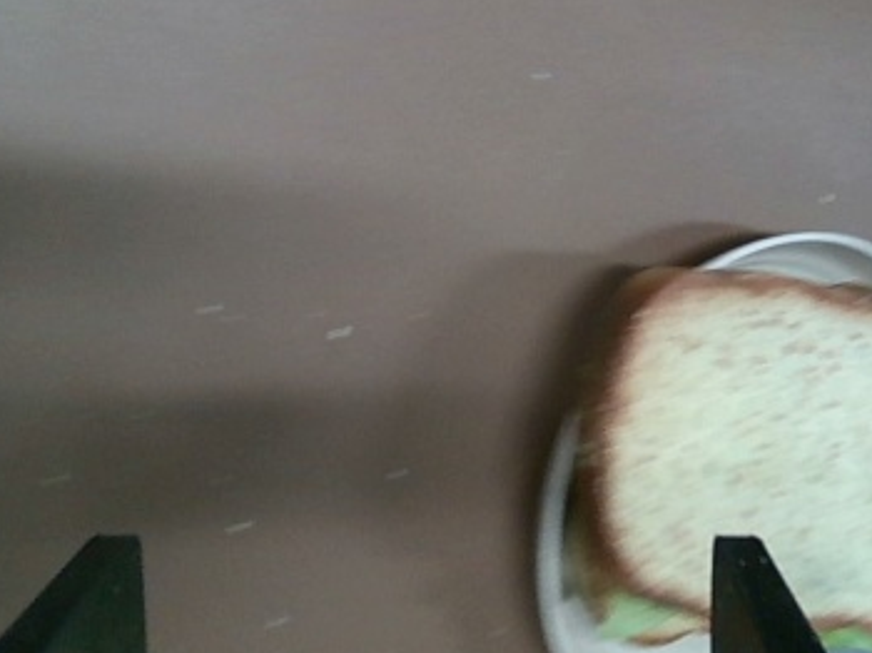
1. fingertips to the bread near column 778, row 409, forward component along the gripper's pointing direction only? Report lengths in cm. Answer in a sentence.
The forward distance from the fingertips along the gripper's pointing direction to the bread near column 778, row 409 is 15.8cm.
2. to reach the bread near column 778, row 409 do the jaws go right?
yes
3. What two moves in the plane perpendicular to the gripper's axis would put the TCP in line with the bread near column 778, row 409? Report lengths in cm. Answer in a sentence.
Aligning the claw with the bread near column 778, row 409 in the end effector's frame takes 10.6cm right and 2.5cm down.
